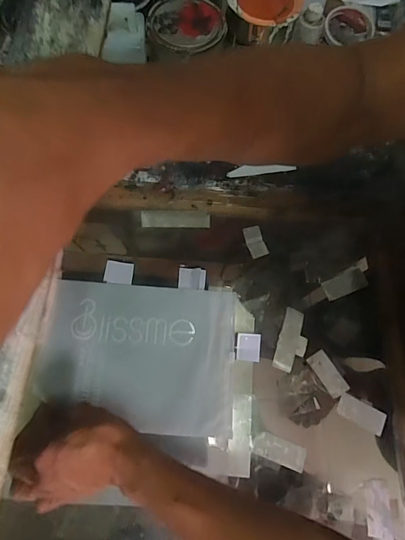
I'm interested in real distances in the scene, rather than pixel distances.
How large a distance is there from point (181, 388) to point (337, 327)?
0.716ft

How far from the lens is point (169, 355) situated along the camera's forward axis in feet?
1.681

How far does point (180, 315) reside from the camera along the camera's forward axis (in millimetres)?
524

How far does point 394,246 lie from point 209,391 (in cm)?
32.1

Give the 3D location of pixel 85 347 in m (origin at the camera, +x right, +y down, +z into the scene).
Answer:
(-0.150, 0.094, 0.513)

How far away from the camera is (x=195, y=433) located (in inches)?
19.48

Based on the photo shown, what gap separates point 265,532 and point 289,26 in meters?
0.575

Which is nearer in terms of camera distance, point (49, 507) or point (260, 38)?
point (49, 507)

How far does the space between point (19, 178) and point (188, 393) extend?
436 millimetres

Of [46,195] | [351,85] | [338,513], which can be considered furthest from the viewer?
[338,513]

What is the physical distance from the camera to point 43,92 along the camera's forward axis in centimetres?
11.5

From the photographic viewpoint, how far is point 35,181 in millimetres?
111

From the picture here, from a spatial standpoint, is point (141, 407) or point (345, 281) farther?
point (345, 281)

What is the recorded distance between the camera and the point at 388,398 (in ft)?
1.693

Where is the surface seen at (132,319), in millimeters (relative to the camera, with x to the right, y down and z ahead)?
(-92, 61, 523)

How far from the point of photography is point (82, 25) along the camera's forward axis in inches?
7.02

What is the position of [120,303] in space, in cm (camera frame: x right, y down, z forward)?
(-10.9, 4.0, 52.6)

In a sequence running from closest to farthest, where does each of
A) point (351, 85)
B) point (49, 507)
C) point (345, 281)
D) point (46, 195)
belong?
point (46, 195), point (351, 85), point (49, 507), point (345, 281)

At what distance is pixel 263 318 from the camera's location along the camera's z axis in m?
0.532

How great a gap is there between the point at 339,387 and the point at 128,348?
269mm

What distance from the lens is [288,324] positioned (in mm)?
531

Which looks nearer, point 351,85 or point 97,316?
point 351,85

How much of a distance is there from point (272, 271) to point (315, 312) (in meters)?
0.078
